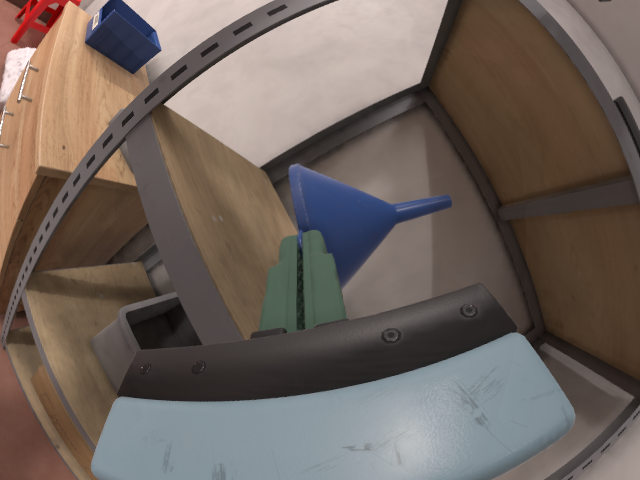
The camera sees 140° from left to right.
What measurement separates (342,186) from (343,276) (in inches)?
2.57

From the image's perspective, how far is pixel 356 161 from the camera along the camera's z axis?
0.583m

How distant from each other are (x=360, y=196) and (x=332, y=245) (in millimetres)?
48

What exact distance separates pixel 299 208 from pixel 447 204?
128 mm

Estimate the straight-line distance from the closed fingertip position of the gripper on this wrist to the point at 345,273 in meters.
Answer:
0.043

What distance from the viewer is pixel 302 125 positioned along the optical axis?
1.972 feet

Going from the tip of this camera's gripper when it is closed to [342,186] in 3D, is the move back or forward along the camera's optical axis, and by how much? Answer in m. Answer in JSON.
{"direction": "forward", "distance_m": 0.037}

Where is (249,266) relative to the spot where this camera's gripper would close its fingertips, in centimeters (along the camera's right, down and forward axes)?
(-6.5, 2.3, 11.5)

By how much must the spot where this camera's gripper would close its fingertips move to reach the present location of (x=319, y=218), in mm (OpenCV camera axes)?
(9, -18, 9)

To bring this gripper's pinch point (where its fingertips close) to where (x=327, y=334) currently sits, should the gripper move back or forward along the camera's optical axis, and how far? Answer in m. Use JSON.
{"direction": "back", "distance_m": 0.090}

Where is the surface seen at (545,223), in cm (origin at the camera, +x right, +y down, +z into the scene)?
(43.6, -3.2, 37.4)

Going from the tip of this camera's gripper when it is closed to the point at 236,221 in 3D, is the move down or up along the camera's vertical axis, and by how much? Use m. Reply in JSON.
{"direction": "up", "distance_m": 0.026}

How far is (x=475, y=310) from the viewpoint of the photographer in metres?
0.055

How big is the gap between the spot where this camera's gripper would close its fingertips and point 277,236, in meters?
0.276

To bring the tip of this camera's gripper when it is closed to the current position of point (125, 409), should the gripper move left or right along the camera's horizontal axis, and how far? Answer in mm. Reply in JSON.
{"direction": "left", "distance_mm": 43}

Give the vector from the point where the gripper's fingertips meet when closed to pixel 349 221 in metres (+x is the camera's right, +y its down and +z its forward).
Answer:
(0.029, -0.017, 0.022)

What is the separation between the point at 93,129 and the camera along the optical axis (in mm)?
363

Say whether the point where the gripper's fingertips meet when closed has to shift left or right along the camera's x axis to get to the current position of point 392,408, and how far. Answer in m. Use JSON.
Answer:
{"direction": "right", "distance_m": 0.023}

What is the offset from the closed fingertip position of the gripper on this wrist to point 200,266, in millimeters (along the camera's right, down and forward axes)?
(-86, 17, 41)

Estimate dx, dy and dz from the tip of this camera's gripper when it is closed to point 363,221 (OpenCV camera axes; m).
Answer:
(0.039, -0.017, 0.028)
